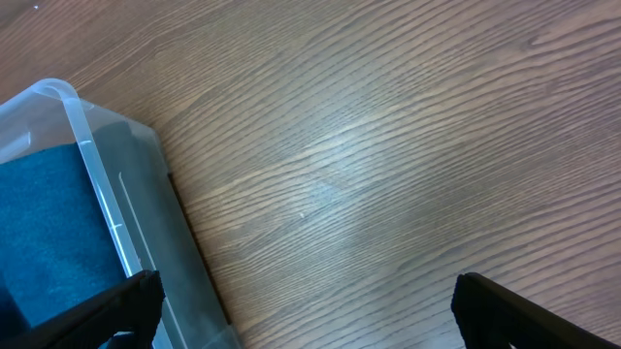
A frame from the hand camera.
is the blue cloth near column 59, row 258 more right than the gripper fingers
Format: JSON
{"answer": false}

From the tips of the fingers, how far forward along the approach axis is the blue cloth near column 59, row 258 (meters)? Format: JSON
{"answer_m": 0.147}

